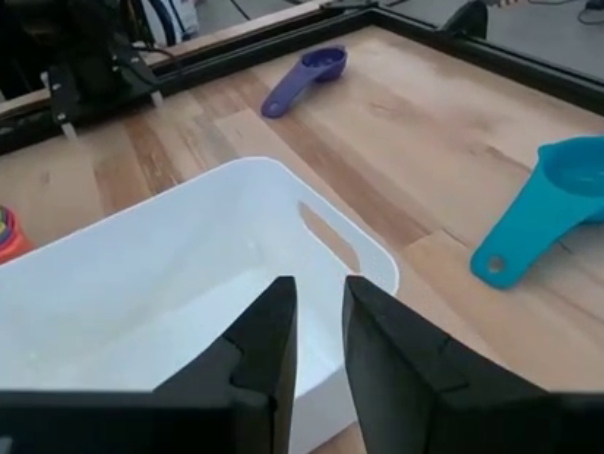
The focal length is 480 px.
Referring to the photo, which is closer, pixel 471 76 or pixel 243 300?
pixel 243 300

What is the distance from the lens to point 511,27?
110.31 inches

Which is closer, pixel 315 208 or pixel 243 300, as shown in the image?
pixel 315 208

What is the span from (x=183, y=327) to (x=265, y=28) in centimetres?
49.2

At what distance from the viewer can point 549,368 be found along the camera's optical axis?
24.1 centimetres

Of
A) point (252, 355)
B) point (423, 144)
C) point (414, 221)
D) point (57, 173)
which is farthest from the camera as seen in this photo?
point (57, 173)

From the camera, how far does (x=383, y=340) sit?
0.247ft

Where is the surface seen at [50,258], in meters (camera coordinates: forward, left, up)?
(0.242, 0.133, -0.017)

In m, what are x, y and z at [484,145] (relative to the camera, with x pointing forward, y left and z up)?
(0.395, -0.149, 0.067)

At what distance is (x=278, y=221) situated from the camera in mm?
285

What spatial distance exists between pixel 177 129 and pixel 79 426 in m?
0.495

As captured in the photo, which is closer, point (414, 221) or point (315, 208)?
point (315, 208)

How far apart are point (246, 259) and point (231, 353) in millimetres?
246

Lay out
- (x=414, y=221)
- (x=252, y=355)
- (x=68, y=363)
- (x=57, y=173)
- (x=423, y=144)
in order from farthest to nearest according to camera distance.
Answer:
(x=57, y=173)
(x=423, y=144)
(x=414, y=221)
(x=68, y=363)
(x=252, y=355)

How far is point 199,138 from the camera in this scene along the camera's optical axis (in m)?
0.478

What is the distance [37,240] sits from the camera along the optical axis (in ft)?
1.261

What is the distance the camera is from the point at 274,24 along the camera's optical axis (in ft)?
2.155

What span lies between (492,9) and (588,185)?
10.504 ft

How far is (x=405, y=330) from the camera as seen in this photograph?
7.8cm

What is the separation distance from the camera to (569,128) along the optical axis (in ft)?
1.297

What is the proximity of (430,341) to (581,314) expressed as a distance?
0.754ft

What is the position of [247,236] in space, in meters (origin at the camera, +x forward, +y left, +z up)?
(0.301, 0.035, -0.006)
